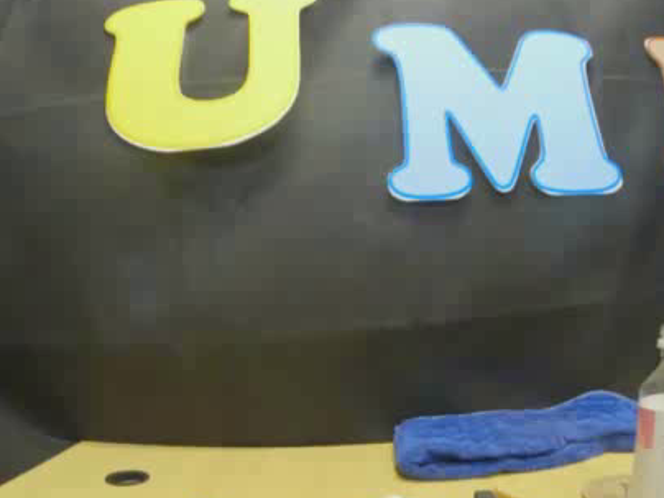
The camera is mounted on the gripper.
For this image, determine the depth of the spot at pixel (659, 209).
0.761 meters, roughly.
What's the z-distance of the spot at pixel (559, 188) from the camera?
It's about 0.757 meters away.
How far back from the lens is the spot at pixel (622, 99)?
It's 0.784 meters away.
